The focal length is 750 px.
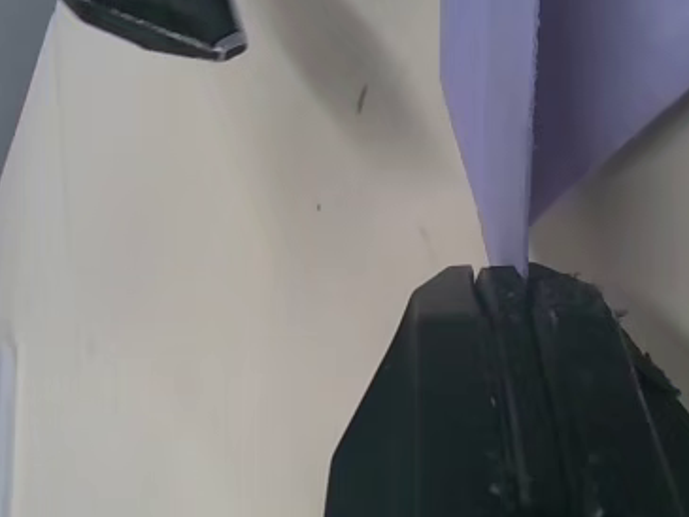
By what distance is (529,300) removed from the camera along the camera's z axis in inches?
2.96

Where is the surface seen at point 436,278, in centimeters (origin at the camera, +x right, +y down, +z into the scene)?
(1.1, 0.2, 8.5)

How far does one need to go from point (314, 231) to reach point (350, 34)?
53 millimetres

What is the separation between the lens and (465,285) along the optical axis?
0.267 feet

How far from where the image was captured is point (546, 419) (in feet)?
0.20

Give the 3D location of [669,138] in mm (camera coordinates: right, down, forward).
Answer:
(47, -17, 102)

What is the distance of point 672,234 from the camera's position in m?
0.10

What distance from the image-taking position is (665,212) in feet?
0.34

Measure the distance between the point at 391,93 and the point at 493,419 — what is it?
126 millimetres

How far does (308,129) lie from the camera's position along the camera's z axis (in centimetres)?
21.0

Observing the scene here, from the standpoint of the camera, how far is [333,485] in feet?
0.21

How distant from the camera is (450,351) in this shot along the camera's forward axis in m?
0.07

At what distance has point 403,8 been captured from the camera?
176 mm

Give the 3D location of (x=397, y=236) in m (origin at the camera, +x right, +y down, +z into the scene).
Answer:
(0.012, -0.005, 0.166)

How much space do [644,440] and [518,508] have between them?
12 millimetres
